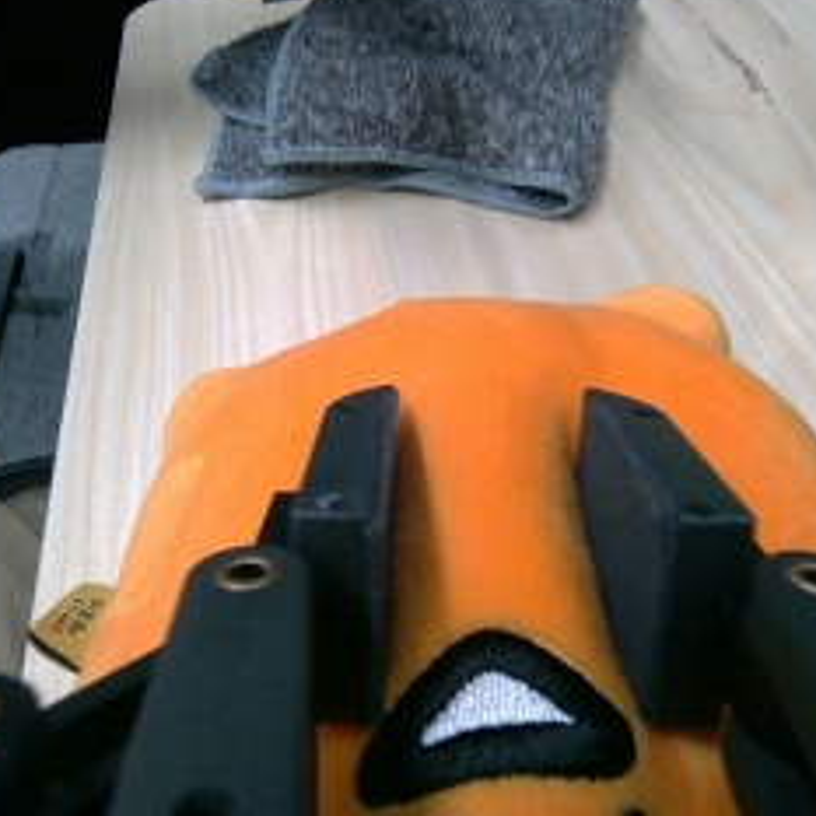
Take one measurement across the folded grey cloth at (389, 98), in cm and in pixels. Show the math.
Physical span ≈ 15.3 cm
Edges: (201, 98), (607, 98)
Span in the image = 607 - 201 = 406 px
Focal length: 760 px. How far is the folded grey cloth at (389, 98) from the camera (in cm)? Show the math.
Depth = focal length · physical span / span in the image = 760 · 15.3 / 406 = 28.6 cm
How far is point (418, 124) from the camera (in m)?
0.263
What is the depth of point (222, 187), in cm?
28.8
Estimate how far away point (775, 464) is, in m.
0.109
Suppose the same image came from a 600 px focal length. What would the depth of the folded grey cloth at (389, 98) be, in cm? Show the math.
Depth = focal length · physical span / span in the image = 600 · 15.3 / 406 = 22.6 cm
